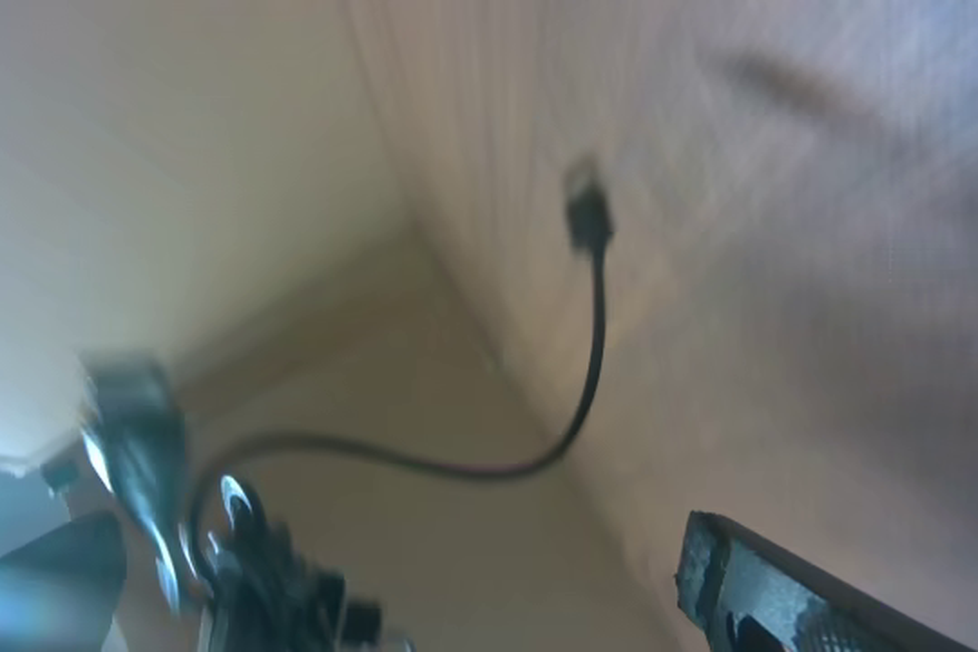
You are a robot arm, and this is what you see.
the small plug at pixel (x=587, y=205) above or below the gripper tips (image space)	above
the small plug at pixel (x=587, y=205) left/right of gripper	right
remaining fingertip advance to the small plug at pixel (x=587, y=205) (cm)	22.0
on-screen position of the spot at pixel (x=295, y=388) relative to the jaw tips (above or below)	above
